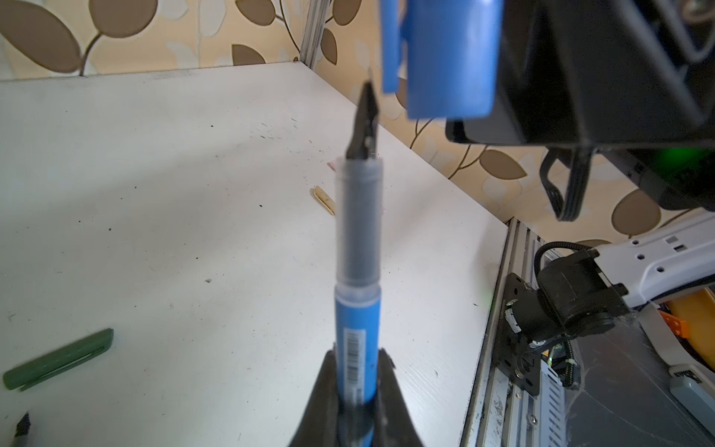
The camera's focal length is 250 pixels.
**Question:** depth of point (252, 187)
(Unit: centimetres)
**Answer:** 38.0

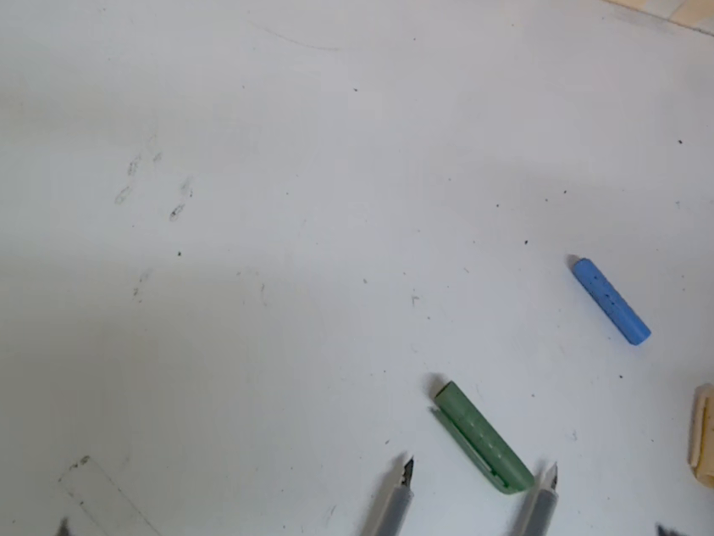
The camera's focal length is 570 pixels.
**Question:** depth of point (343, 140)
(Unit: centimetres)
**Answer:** 33.4

